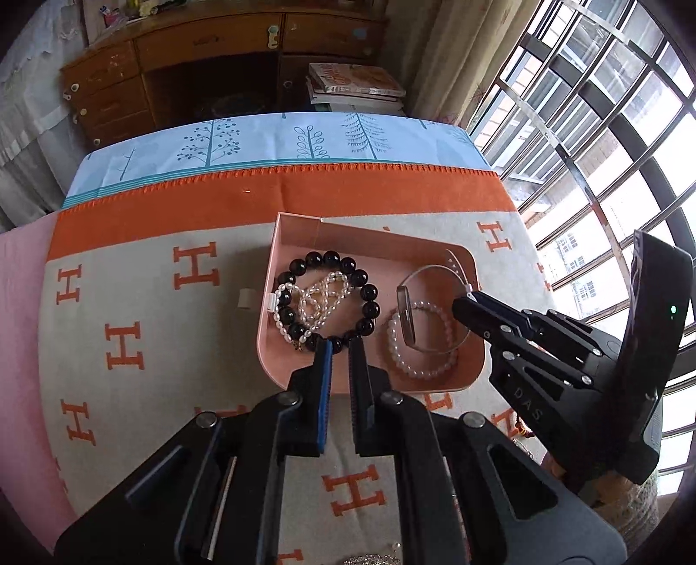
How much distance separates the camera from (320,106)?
0.613 meters

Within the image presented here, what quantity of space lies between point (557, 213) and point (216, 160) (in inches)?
82.23

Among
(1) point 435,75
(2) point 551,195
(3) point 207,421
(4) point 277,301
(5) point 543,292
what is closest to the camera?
(3) point 207,421

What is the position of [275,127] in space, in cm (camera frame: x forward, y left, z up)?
(31.2, 8.8, 19.4)

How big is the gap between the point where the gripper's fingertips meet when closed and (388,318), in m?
0.110

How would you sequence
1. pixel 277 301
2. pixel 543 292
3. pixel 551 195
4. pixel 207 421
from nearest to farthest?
pixel 207 421 → pixel 277 301 → pixel 543 292 → pixel 551 195

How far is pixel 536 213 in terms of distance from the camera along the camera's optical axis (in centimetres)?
154.5

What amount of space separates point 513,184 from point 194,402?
5.939 feet

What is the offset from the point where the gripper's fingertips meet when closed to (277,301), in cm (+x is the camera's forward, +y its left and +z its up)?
(7.2, 4.9, 1.3)

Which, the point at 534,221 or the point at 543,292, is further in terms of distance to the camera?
the point at 534,221

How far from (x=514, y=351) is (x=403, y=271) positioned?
14.5 centimetres

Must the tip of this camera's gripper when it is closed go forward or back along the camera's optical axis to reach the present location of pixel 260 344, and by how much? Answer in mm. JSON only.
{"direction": "forward", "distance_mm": 31}

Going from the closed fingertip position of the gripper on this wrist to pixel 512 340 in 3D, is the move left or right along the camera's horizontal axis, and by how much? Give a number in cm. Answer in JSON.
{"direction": "right", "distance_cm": 9.6}

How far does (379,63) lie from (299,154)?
2.497ft

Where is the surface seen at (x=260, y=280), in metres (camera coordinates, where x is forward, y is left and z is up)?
(0.227, 0.070, -0.007)

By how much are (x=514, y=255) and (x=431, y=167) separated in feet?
0.540

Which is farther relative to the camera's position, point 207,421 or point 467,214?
point 467,214

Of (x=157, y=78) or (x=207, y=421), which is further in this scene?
(x=157, y=78)

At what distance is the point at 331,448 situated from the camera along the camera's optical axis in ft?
0.596

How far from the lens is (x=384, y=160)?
32.0 centimetres

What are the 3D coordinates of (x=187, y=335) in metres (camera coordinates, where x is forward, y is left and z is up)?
(0.195, 0.130, -0.053)

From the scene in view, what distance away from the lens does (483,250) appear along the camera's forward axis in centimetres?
29.2

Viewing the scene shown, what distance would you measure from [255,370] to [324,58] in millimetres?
941

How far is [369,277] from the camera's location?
9.57 inches

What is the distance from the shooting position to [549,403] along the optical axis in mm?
77

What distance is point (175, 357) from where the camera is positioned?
0.185 meters

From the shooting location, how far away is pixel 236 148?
286 millimetres
